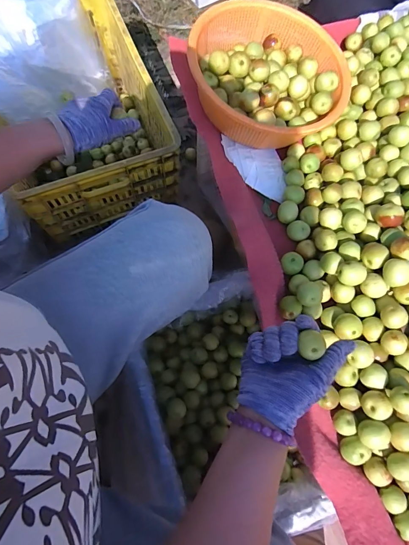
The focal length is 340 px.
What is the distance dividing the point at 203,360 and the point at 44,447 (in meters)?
0.429

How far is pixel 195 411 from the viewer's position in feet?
2.069

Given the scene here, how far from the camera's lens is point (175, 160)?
0.753m

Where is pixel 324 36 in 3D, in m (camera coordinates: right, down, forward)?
(0.204, -0.402, 0.582)

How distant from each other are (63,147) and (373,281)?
1.537 ft

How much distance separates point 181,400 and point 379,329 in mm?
356

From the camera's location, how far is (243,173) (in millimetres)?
566

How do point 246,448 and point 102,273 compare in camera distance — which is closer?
point 246,448

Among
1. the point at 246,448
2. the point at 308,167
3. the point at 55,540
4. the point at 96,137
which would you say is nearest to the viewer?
the point at 55,540

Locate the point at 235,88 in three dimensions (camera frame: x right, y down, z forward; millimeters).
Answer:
(50, -303, 560)

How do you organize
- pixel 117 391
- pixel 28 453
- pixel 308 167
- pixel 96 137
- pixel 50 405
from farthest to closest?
1. pixel 117 391
2. pixel 308 167
3. pixel 96 137
4. pixel 50 405
5. pixel 28 453

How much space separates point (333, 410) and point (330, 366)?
14.9 centimetres

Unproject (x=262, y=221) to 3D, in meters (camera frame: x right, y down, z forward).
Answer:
(0.094, -0.082, 0.553)

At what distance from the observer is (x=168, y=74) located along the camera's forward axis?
3.765 feet

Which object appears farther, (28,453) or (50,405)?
(50,405)

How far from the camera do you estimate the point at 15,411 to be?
0.774 feet

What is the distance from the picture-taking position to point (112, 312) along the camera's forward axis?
0.398 metres

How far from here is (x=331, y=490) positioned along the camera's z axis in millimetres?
430

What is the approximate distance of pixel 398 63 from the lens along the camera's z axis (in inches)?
24.33

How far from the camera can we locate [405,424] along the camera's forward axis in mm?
420

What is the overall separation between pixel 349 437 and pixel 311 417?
5.1 cm

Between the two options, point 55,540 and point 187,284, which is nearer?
point 55,540

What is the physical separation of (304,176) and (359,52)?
0.293 meters
